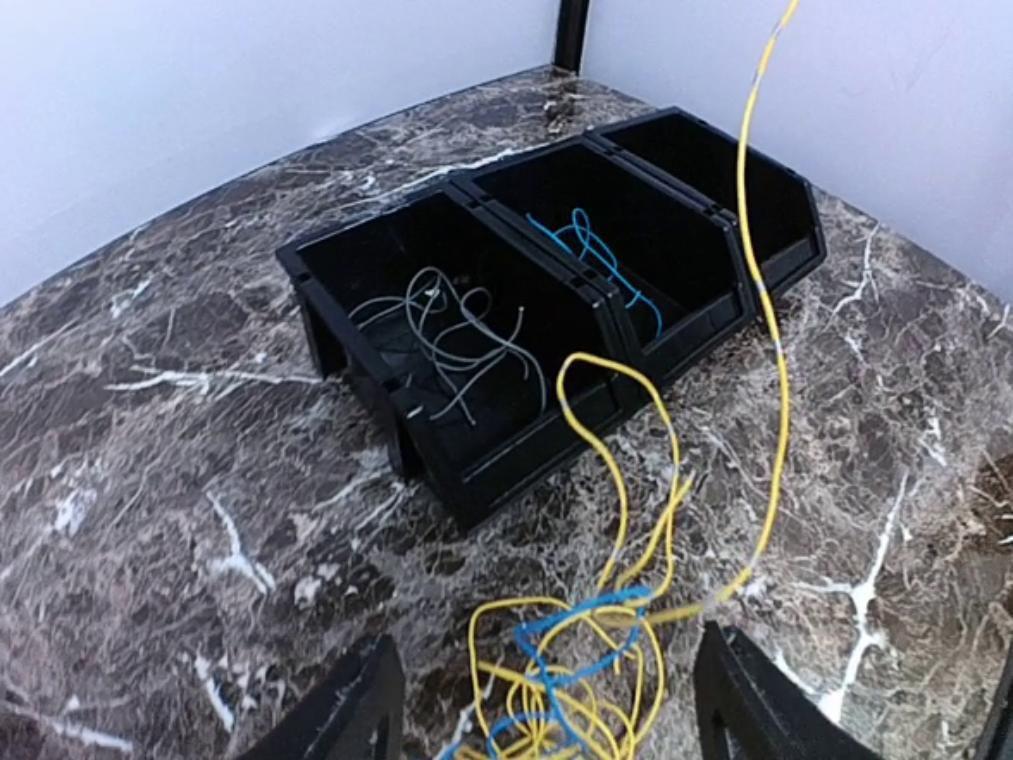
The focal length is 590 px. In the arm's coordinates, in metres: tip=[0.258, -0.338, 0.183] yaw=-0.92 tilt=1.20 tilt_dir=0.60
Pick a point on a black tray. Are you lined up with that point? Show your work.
Black tray: at (479, 466)
Where the gripper would land if lowered vertically: (505, 755)
Gap right in the image ≈ -0.017 m
Gap up in the image ≈ 0.122 m
Image right, in the arm's axes = (cos(yaw), sin(yaw)) = (cos(-0.92), sin(-0.92)) = (0.606, -0.796)
Image up, in the arm's axes = (-sin(yaw), cos(yaw)) = (0.796, 0.606)
Move = gap right · image right + gap up · image up = -0.017 · (0.606, -0.796) + 0.122 · (0.796, 0.606) = (0.087, 0.087) m
New position = tip + move = (0.258, -0.338) + (0.087, 0.087) = (0.345, -0.251) m
Distance to move = √(0.087² + 0.087²) = 0.123 m
Lined up (within 0.02 m)? 0.123 ≥ 0.02, so no
